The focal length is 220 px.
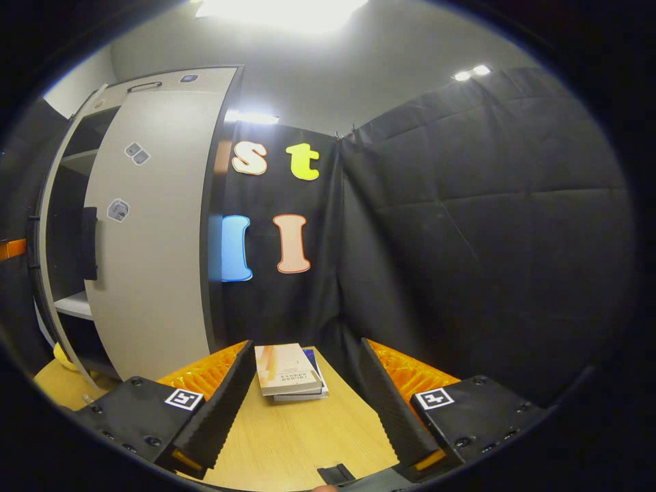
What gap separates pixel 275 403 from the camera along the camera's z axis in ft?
1.600

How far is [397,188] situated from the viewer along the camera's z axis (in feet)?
2.805

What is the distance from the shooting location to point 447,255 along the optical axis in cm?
66.8

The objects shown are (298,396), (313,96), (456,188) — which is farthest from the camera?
(313,96)

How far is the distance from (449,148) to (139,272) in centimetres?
100.8

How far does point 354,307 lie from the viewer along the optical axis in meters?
0.990

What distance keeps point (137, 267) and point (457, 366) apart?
995mm

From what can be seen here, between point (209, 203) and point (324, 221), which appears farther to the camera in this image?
point (324, 221)

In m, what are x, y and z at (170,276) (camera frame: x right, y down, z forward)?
(-0.296, 0.065, 0.327)

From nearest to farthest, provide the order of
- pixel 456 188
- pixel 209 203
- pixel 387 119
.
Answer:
pixel 209 203
pixel 456 188
pixel 387 119

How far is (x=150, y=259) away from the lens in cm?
30.5

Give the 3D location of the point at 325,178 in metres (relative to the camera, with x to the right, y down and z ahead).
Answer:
(-0.007, -0.435, 1.170)

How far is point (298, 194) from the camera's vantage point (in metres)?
1.059

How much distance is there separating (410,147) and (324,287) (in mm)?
858

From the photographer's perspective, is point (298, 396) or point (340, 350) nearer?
point (298, 396)

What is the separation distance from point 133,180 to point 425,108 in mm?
1074

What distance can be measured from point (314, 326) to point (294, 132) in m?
1.242

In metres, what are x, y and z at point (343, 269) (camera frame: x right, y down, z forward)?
(0.078, 0.133, 1.072)

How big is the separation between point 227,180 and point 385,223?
2.381ft

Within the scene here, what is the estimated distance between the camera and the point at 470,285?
588mm

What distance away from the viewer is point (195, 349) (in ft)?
1.135

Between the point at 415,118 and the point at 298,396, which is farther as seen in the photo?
the point at 415,118

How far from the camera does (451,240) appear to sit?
2.148ft
